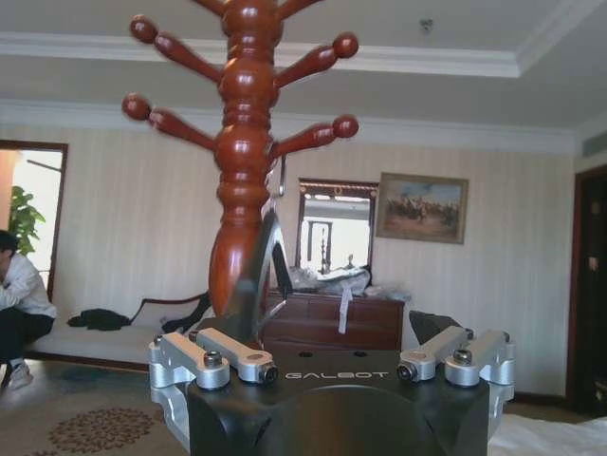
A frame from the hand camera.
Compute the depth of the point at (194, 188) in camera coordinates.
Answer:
The camera is 3.65 m from the point at (194, 188).
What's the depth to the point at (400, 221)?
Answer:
3.51 m or so.
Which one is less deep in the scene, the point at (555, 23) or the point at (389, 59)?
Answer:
The point at (555, 23), I think.
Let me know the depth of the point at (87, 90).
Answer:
The camera is 3.35 m from the point at (87, 90).
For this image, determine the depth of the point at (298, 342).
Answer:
It's roughly 3.03 m from the lens.
